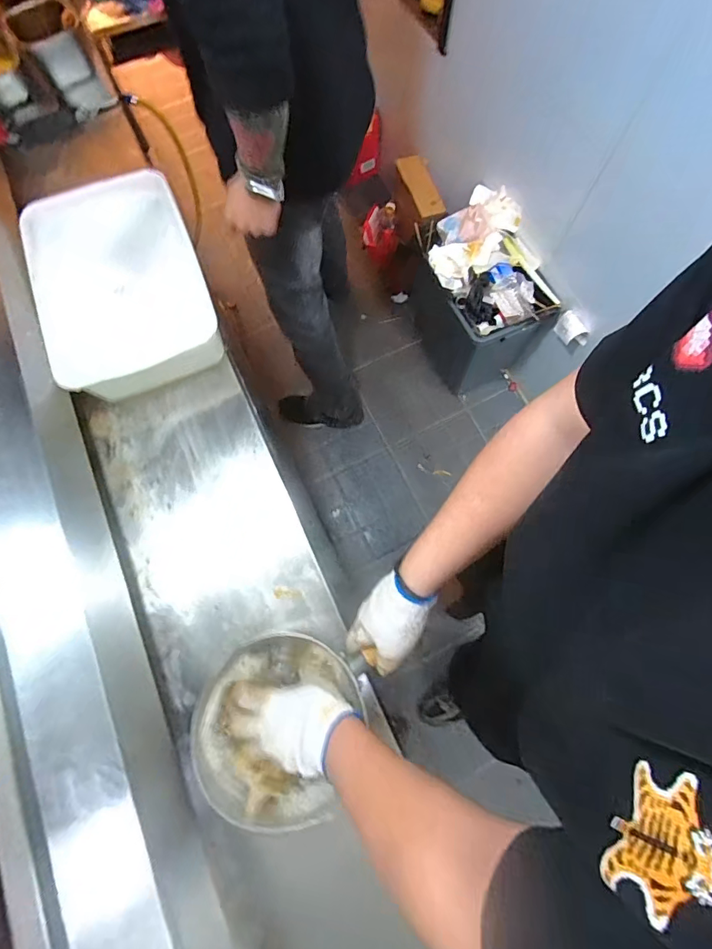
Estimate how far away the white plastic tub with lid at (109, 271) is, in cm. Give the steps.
Endpoints: (87, 184), (150, 391)
Actual size ~ 35.1 cm
Apparent size = sqrt((150 - 87)**2 + (391 - 184)**2) = 216 px
Focal length ~ 470 px
Distance = focal length * actual size / apparent size = 470 * 35.1 / 216 = 76.4 cm
